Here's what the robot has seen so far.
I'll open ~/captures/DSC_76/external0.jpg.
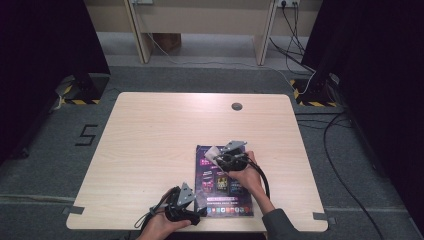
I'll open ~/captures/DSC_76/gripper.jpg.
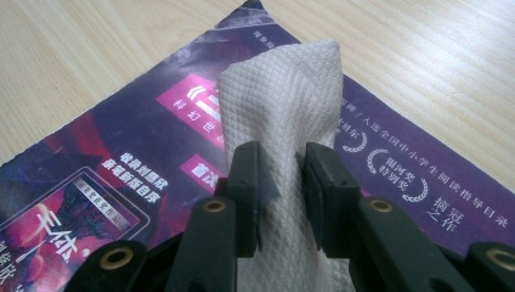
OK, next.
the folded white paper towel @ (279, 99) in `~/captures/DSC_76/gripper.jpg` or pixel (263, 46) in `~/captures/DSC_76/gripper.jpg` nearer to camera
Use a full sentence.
Comparing how far the folded white paper towel @ (279, 99) in `~/captures/DSC_76/gripper.jpg` and pixel (263, 46) in `~/captures/DSC_76/gripper.jpg` are from the camera, the nearer is the folded white paper towel @ (279, 99) in `~/captures/DSC_76/gripper.jpg`.
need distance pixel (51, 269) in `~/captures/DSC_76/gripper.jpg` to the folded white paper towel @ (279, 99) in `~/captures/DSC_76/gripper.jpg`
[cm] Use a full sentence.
Between pixel (51, 269) in `~/captures/DSC_76/gripper.jpg` and the folded white paper towel @ (279, 99) in `~/captures/DSC_76/gripper.jpg`, the distance is 11.0 centimetres.
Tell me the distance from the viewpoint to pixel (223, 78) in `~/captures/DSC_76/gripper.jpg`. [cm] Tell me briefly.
Pixel (223, 78) in `~/captures/DSC_76/gripper.jpg` appears at a camera distance of 12.0 centimetres.
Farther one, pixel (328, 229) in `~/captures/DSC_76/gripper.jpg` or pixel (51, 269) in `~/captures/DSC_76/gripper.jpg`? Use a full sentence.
In terms of distance to the camera, between pixel (328, 229) in `~/captures/DSC_76/gripper.jpg` and pixel (51, 269) in `~/captures/DSC_76/gripper.jpg` the larger belongs to pixel (51, 269) in `~/captures/DSC_76/gripper.jpg`.
